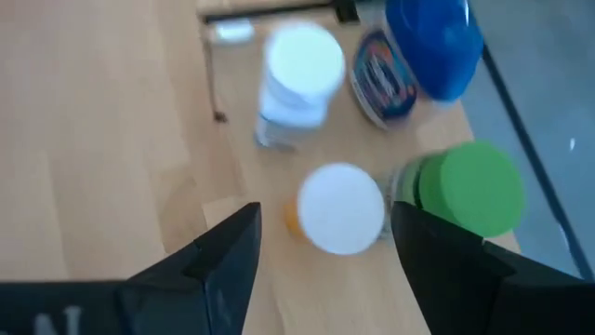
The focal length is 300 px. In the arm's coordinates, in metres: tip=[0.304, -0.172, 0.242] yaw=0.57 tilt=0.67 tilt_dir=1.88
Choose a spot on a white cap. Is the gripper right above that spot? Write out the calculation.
White cap: at (339, 196)
Going straight down, the gripper lands at: (303, 225)
Error right in the picture ~ 0.019 m
Error up in the picture ~ 0.014 m
Picture right, in the arm's axes = (cos(yaw), sin(yaw)) = (cos(0.57), sin(0.57)) = (0.842, 0.540)
Picture up, in the arm's axes = (-sin(yaw), cos(yaw)) = (-0.540, 0.842)
Move = error right * picture right + error up * picture up = 0.019 * (0.842, 0.540) + 0.014 * (-0.540, 0.842) = (0.008, 0.022) m
New position = tip + move = (0.304, -0.172) + (0.008, 0.022) = (0.312, -0.150) m
Distance to move = sqrt(0.008**2 + 0.022**2) = 0.023 m
Lined up (within 0.02 m)? 0.023 >= 0.02, so no
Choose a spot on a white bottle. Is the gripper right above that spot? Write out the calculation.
White bottle: at (304, 60)
Going straight down, the gripper lands at: (303, 225)
Error right in the picture ~ -0.004 m
Error up in the picture ~ 0.074 m
Picture right, in the arm's axes = (cos(yaw), sin(yaw)) = (cos(0.57), sin(0.57)) = (0.842, 0.540)
Picture up, in the arm's axes = (-sin(yaw), cos(yaw)) = (-0.540, 0.842)
Move = error right * picture right + error up * picture up = -0.004 * (0.842, 0.540) + 0.074 * (-0.540, 0.842) = (-0.043, 0.060) m
New position = tip + move = (0.304, -0.172) + (-0.043, 0.060) = (0.261, -0.112) m
Distance to move = sqrt((-0.043)**2 + 0.060**2) = 0.074 m
Lined up (within 0.02 m)? 0.074 >= 0.02, so no
